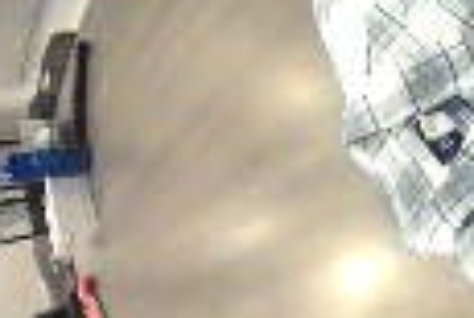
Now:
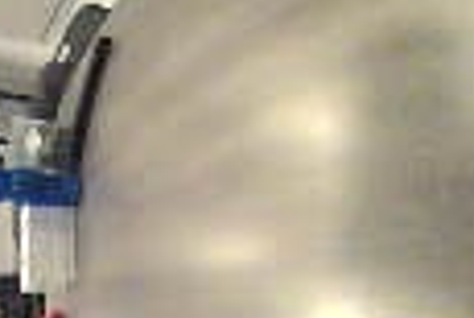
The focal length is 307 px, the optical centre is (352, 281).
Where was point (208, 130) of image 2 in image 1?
[172, 47]
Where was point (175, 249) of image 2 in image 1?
[163, 134]
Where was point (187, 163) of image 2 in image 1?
[162, 74]
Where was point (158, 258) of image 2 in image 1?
[154, 150]
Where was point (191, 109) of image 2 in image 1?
[159, 43]
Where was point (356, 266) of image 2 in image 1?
[265, 58]
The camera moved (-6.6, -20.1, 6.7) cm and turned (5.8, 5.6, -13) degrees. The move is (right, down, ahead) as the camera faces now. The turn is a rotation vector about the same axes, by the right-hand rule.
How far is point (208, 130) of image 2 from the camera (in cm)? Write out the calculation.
Match in image 1: (172, 47)
Lens distortion: too large to triangulate
Estimated depth ≈ 27.9 cm
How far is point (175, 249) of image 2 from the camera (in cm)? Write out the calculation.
Match in image 1: (163, 134)
Lens distortion: too large to triangulate
Estimated depth ≈ 30.8 cm
